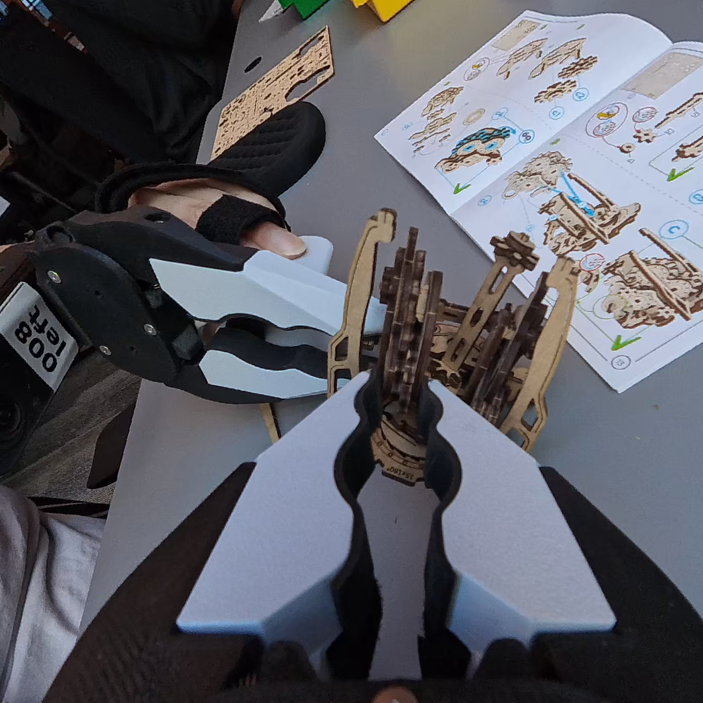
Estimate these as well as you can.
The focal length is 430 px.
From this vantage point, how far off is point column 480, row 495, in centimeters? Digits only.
8.0
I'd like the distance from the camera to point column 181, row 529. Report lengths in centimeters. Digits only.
7.9
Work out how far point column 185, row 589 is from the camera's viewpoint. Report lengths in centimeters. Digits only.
6.7
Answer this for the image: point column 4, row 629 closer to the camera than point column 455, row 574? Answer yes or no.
No.
